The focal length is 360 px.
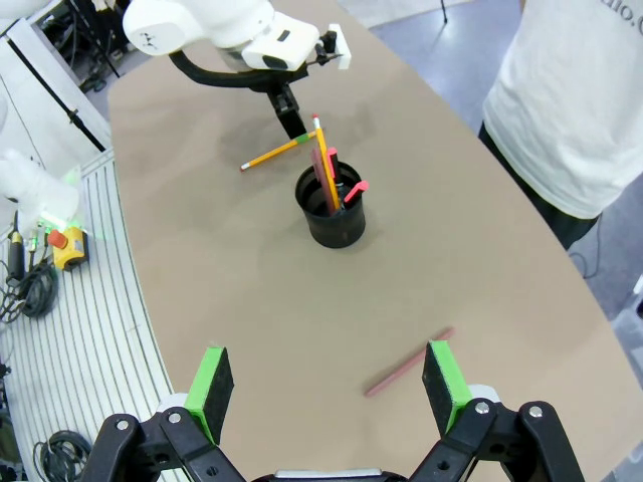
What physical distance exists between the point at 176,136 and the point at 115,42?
266.2 cm

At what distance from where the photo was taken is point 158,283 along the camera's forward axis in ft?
1.768

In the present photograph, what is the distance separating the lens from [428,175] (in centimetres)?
53.9

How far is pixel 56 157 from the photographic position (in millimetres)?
1327

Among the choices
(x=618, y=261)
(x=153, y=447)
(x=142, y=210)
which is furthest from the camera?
(x=618, y=261)

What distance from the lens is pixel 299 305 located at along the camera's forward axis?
494mm

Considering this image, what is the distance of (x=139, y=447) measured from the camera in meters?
0.086

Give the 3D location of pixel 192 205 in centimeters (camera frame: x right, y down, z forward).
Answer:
(-21.5, -7.5, 58.3)

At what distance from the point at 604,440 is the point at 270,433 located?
47.6 cm

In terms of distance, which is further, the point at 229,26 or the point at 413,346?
the point at 413,346

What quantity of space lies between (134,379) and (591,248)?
5.703 ft

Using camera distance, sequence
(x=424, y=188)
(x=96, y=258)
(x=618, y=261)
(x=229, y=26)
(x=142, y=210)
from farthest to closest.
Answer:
1. (x=618, y=261)
2. (x=96, y=258)
3. (x=142, y=210)
4. (x=424, y=188)
5. (x=229, y=26)

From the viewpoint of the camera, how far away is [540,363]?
1.356 feet

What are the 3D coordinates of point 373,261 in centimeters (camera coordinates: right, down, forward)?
(7.2, 1.6, 50.2)

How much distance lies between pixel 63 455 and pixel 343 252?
0.719m

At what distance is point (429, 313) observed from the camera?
1.524 ft

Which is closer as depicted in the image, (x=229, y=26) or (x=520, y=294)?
(x=229, y=26)

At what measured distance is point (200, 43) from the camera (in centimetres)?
76.4

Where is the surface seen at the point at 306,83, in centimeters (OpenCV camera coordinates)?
(-2.7, -31.8, 64.9)

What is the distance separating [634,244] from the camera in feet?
4.200

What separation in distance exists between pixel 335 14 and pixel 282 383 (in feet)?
2.566

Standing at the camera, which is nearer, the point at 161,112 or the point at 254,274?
the point at 254,274

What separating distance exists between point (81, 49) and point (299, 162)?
11.141ft
